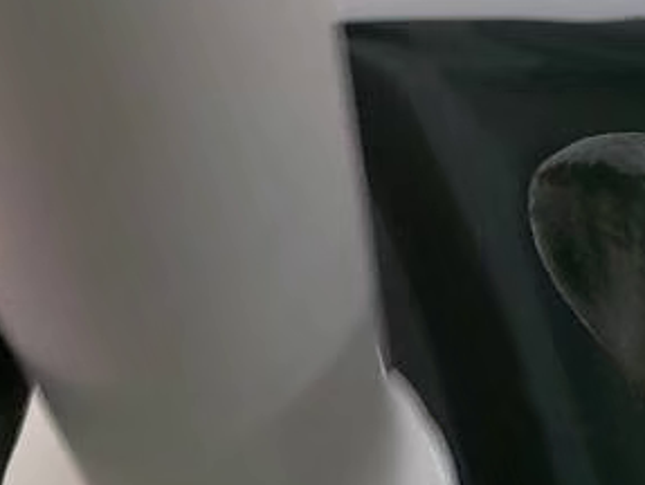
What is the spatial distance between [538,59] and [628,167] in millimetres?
406

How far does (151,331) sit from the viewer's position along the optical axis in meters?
0.070

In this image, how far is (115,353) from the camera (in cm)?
7.2

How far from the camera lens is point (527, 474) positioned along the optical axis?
283 millimetres

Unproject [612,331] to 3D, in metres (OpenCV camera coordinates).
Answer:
(0.027, 0.008, 0.091)

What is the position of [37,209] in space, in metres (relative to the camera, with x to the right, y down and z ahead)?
(-0.021, -0.002, 0.064)

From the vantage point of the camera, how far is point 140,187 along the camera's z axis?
6.4cm

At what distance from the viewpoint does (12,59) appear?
0.062m

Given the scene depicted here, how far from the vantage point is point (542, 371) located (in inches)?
12.90

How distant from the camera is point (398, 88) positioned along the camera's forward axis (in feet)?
1.588

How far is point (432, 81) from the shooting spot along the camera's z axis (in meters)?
0.484

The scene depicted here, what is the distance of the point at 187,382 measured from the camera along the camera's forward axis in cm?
7.3

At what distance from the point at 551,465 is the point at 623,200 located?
21.4 cm

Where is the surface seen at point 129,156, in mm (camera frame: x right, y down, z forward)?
(-14, -6, 64)
